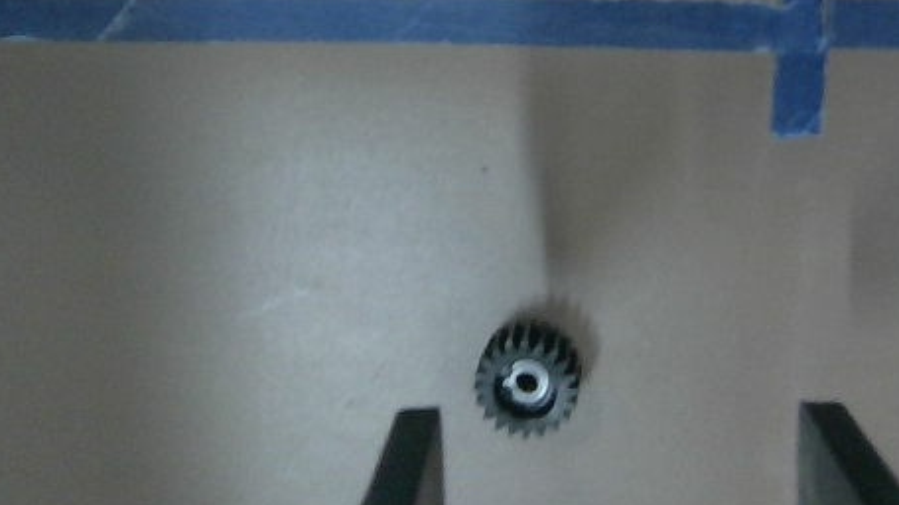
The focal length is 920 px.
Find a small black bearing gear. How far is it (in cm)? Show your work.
Position in the image: (531, 365)
Opposite edges: (514, 432), (542, 323)
Size in pixels = √((542 - 514)² + (432 - 323)²) = 113 px
Real size ≈ 2.3 cm
Distance = focal length · real size / size in pixels = 920 · 2.3 / 113 = 18.7 cm
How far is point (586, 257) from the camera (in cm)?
19.2
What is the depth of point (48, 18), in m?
0.192
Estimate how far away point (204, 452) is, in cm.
20.8
